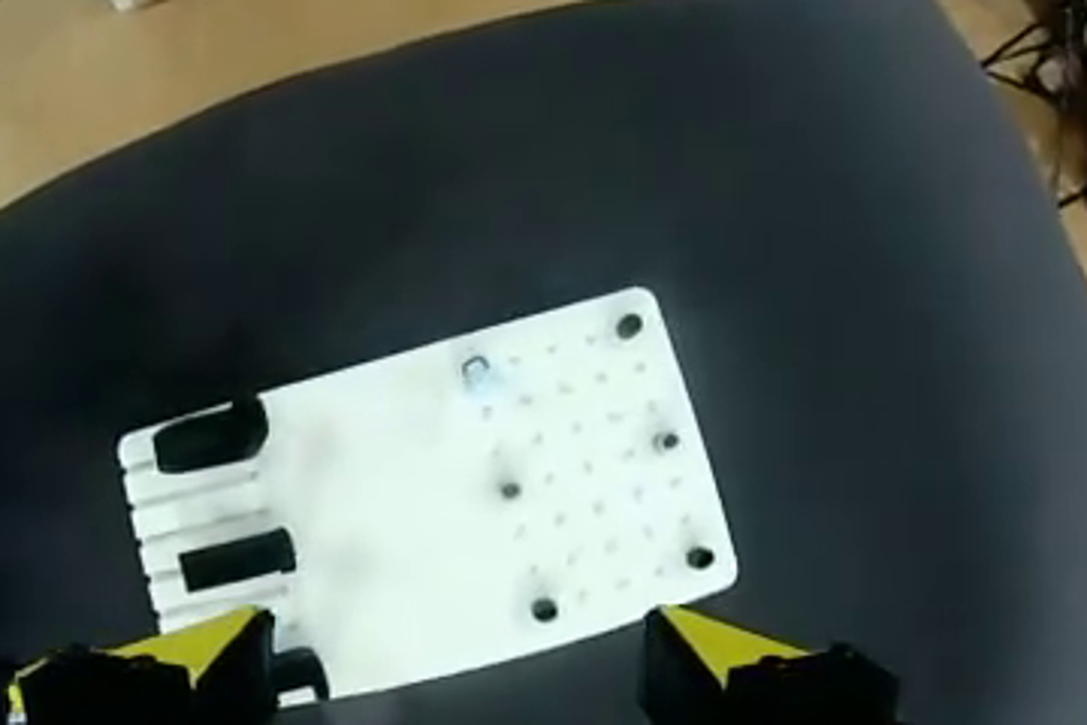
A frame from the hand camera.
Query: Not the length, the width: how wide is the white perforated board?
Result: about 0.158 meters
Query: How far is the white perforated board from me, looking through this camera?
Result: about 0.298 meters
